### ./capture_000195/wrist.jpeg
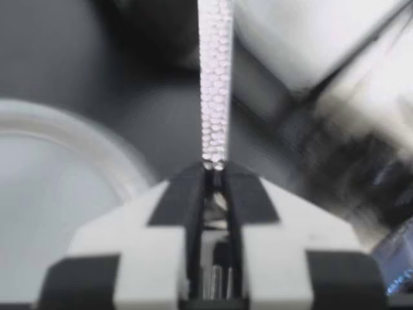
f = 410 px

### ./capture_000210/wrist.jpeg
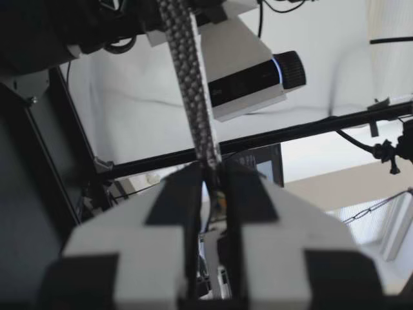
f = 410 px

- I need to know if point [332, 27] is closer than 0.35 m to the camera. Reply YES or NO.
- NO
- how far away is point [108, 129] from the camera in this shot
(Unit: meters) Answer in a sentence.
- From the lens, point [108, 129] is about 0.876 m away.
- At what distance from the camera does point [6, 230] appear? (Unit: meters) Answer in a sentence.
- From the viewpoint of this photo, point [6, 230] is 0.468 m away.
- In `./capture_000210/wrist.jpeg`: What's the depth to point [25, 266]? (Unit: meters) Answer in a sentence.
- Relative to the camera, point [25, 266] sits at a depth of 0.492 m.
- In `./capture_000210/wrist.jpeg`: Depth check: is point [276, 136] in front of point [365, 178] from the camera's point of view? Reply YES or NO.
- YES
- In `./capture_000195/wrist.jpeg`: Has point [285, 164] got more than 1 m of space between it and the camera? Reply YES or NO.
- NO
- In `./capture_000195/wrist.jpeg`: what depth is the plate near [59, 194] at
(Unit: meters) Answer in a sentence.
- The camera is separated from the plate near [59, 194] by 0.358 m.
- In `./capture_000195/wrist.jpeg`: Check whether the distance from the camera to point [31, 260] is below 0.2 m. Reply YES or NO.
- NO
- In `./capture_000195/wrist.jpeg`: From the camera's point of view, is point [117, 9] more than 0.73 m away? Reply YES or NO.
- NO
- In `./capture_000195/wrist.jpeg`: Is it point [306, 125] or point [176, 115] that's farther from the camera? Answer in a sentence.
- Seen from the camera, of point [306, 125] and point [176, 115] the further one is point [306, 125].
